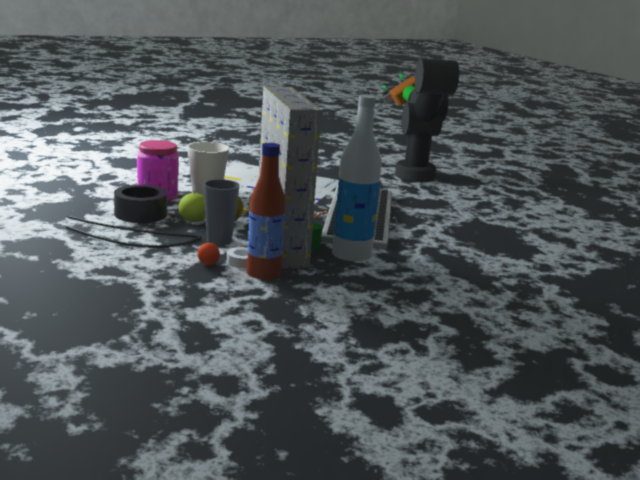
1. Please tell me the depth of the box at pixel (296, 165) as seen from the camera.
about 4.6ft
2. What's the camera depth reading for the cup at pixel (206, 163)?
about 5.7ft
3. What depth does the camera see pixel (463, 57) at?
about 14.4ft
